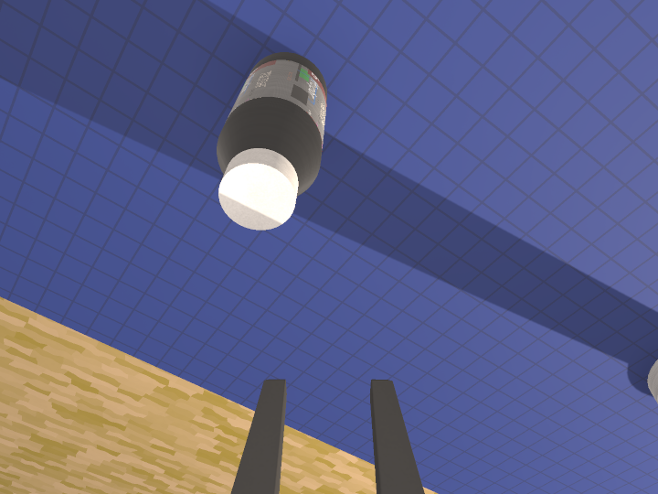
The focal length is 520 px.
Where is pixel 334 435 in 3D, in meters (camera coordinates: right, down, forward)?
(0.006, 0.178, 0.486)

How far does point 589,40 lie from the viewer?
0.898 feet

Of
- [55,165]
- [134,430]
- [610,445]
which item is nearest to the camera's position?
[55,165]

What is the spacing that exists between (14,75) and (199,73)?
0.351 ft

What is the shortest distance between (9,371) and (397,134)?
5.483 feet

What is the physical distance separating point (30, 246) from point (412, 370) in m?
0.306

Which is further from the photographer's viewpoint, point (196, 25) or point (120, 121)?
point (120, 121)

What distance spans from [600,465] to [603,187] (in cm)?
31.8

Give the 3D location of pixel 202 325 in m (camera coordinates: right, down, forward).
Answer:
(-0.100, 0.062, 0.406)

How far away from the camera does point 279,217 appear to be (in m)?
0.205

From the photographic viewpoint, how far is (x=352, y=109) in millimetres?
300

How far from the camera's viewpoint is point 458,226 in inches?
13.57

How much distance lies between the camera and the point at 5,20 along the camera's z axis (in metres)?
0.277

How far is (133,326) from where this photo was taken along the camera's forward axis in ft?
1.343

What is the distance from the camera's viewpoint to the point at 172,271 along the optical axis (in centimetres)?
37.5

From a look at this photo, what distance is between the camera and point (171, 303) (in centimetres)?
39.4

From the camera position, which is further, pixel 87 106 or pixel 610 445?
pixel 610 445
